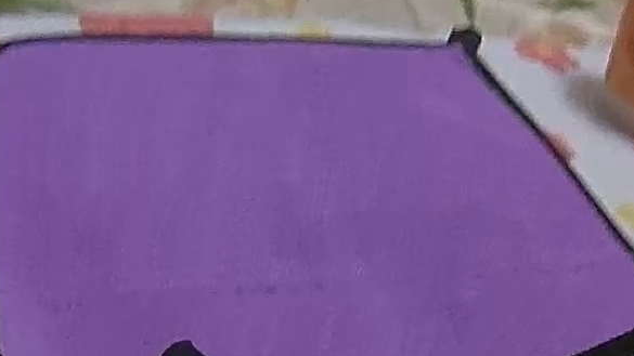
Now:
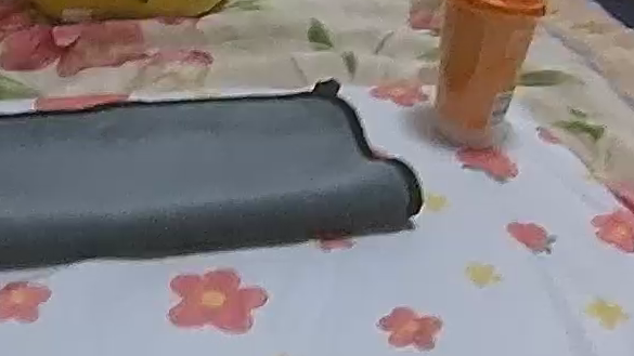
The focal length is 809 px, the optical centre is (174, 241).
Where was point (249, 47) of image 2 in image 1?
out of view
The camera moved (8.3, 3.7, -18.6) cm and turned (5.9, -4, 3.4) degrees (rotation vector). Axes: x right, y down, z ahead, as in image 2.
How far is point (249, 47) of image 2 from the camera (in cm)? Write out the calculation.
In image 1: out of view, so can't triangulate
Depth by eye ≈ 77.2 cm
